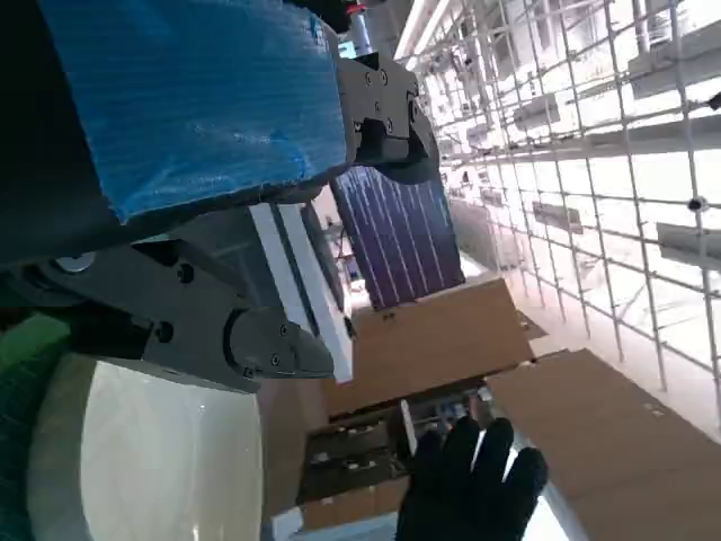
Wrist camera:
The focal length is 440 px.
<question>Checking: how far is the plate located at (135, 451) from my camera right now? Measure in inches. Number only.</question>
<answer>13.1</answer>
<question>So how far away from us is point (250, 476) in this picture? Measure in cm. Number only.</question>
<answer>42.4</answer>
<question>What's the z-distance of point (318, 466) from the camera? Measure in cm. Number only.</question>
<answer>295.5</answer>
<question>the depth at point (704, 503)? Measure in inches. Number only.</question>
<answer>77.4</answer>
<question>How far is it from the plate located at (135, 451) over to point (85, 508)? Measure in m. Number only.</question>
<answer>0.130</answer>
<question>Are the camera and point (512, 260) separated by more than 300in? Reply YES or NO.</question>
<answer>NO</answer>
